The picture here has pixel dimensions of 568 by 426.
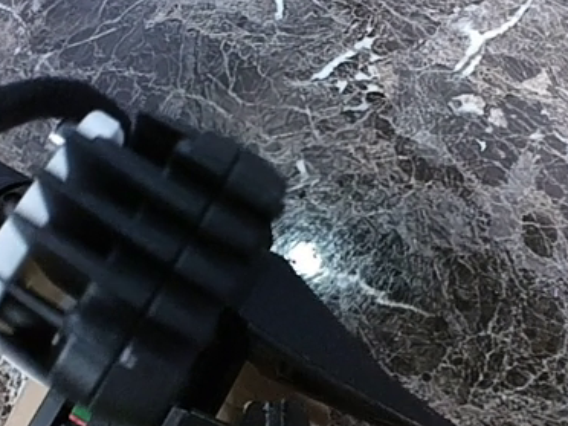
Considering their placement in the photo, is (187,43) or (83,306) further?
(187,43)

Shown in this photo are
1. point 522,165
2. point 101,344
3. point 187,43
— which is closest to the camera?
point 101,344

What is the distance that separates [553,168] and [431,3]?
116 millimetres

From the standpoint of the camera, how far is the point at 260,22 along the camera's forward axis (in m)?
0.29

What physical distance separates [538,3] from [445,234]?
141 mm

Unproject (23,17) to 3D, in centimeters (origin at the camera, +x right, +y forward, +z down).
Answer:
(-22.1, 38.2, -16.1)

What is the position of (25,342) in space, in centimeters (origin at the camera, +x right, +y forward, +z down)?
(-3.1, 5.6, 1.6)

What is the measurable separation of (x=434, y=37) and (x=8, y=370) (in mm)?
274

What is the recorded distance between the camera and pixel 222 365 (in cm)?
12.7

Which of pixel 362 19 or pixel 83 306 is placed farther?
pixel 362 19

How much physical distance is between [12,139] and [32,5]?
15.6cm

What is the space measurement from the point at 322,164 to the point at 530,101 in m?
0.10

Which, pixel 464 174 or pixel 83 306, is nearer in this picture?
pixel 83 306

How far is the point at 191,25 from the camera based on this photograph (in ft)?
1.01

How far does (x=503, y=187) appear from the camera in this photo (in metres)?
0.20

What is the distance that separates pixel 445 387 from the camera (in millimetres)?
178

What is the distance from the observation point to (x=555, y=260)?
0.18m

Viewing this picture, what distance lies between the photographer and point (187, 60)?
293 millimetres

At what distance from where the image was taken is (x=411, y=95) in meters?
0.24

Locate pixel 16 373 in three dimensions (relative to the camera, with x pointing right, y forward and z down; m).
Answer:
(-0.132, 0.230, 0.083)

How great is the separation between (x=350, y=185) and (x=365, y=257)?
0.03 metres

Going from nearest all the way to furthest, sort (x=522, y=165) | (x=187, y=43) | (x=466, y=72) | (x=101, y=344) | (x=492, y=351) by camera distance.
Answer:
(x=101, y=344) → (x=492, y=351) → (x=522, y=165) → (x=466, y=72) → (x=187, y=43)

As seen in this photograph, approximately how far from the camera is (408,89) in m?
0.24
